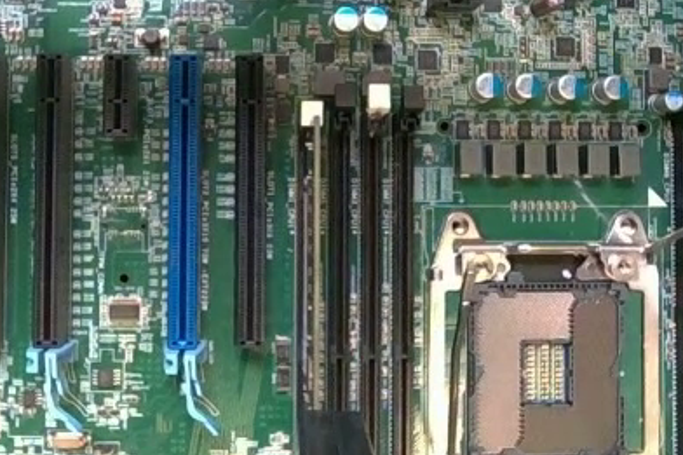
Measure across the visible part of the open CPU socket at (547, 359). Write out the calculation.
Actual size ≈ 7.7 cm
Endpoints: (428, 361), (658, 358)
Size in the image = sqrt((658 - 428)^2 + (361 - 358)^2) = 230 px
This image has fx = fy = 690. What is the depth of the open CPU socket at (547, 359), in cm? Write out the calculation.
Depth = focal length * actual size / size in the image = 690 * 7.7 / 230 = 23.1 cm
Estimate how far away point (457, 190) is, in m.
0.222
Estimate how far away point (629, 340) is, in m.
0.223
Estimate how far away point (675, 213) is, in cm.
22.5
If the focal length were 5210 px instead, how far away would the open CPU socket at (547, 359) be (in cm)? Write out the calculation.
Depth = focal length * actual size / size in the image = 5210 * 7.7 / 230 = 174.4 cm
